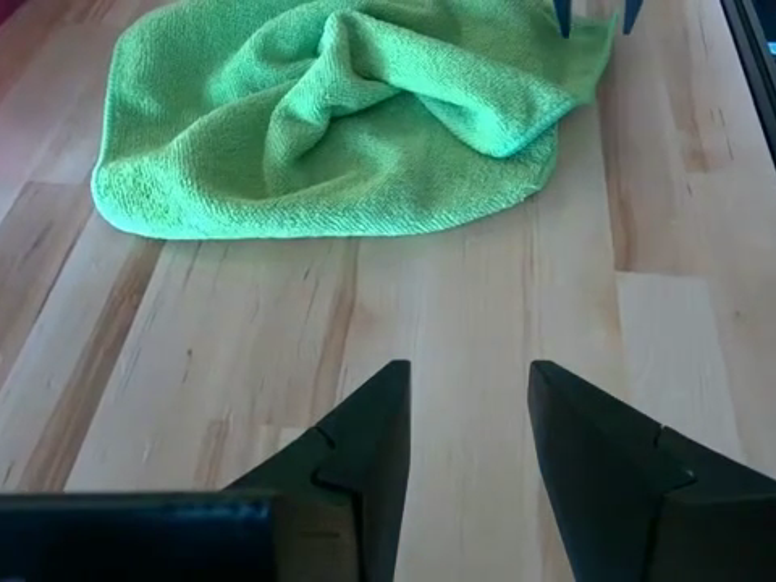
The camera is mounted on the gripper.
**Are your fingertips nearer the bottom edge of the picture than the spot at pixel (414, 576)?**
no

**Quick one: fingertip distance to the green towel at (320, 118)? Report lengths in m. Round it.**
0.21 m

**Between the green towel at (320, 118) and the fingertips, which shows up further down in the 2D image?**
the fingertips

